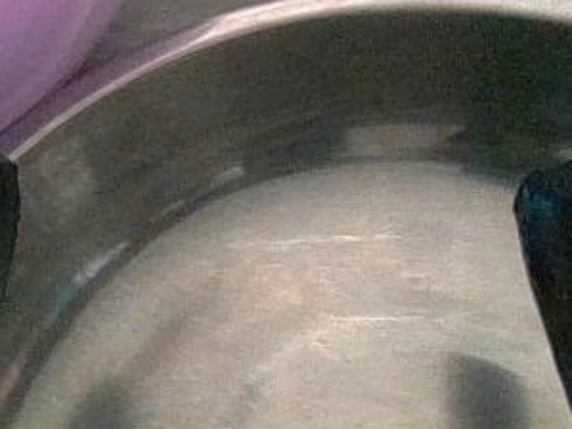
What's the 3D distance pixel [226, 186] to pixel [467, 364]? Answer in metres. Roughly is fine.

Roughly 0.05m.

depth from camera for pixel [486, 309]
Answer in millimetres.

Approximately 127mm.

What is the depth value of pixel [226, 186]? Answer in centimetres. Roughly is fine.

Around 14cm.

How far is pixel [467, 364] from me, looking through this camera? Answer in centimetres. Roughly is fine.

12cm, roughly.

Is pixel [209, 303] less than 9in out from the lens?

Yes.

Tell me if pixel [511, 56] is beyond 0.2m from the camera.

No.

